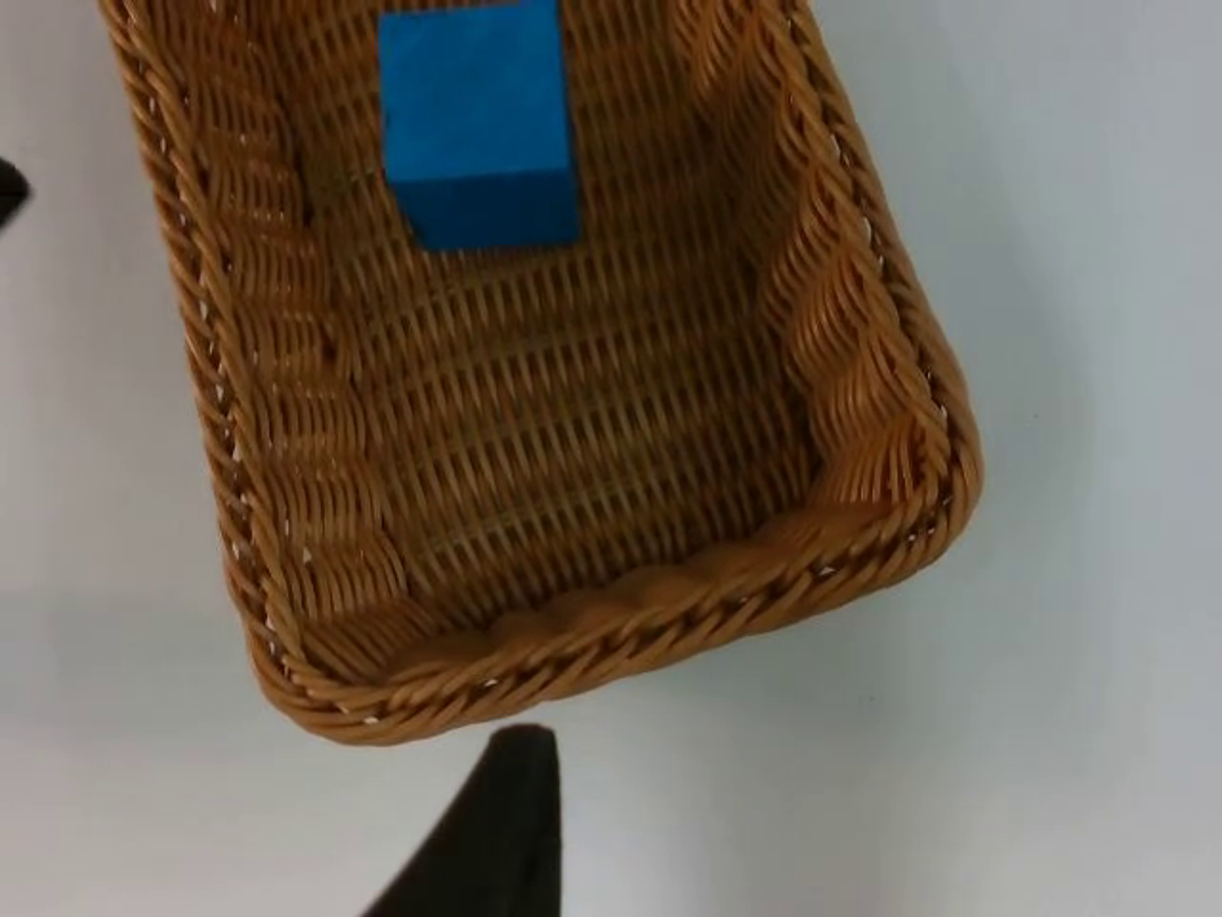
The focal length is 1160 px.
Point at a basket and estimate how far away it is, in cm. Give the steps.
Pixel: (632, 619)
Opposite edges: (194, 384), (895, 229)
Span in the image = √((895 - 194)² + (384 - 229)²) = 718 px
Physical span ≈ 19.1 cm
Depth = focal length · physical span / span in the image = 1160 · 19.1 / 718 = 30.9 cm
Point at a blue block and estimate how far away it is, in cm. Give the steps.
Pixel: (480, 127)
Opposite edges: (383, 138), (567, 120)
Span in the image = √((567 - 383)² + (138 - 120)²) = 185 px
Physical span ≈ 5.0 cm
Depth = focal length · physical span / span in the image = 1160 · 5.0 / 185 = 31.4 cm
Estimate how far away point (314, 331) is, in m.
0.35
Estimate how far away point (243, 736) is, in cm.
35.4
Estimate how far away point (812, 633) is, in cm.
35.2
